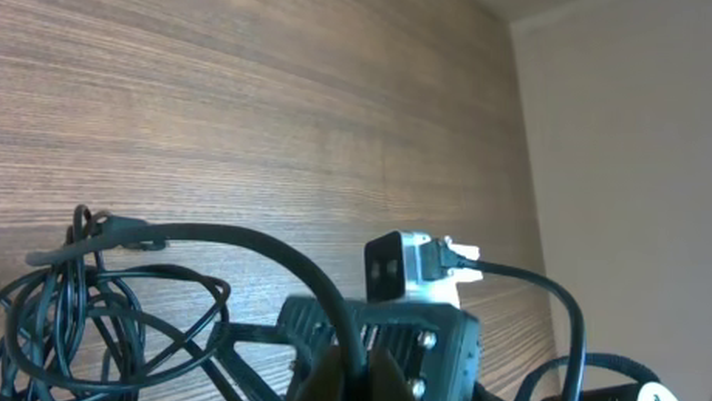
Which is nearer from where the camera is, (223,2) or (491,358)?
(223,2)

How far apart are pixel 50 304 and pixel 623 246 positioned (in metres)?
0.869

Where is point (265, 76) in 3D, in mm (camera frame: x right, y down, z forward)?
(-87, -119, 480)

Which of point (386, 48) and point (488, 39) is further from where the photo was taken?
point (488, 39)

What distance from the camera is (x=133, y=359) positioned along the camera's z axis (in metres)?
0.274

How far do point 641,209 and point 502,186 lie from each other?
0.239 meters

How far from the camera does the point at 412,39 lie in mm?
694

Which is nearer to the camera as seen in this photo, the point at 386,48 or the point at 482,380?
the point at 386,48

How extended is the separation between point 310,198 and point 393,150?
0.537 ft

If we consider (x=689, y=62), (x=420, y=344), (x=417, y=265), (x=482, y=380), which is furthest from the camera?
(x=689, y=62)

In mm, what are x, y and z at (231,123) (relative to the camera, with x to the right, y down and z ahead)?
(-110, -68, 442)

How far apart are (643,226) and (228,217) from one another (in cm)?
72.0

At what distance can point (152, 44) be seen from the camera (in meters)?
0.395

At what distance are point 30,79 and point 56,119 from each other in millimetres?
29

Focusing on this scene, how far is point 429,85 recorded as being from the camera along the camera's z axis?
2.327 ft

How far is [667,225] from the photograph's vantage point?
0.814 m

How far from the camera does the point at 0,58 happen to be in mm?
315

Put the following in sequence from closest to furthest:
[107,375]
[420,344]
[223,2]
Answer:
[420,344], [107,375], [223,2]

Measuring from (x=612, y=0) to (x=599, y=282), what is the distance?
1.645 feet

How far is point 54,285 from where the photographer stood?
22.4 cm

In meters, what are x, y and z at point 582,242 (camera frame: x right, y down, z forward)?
(0.408, 0.075, 0.897)

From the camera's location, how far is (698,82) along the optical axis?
79.2cm

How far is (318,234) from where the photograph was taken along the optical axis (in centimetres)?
50.3
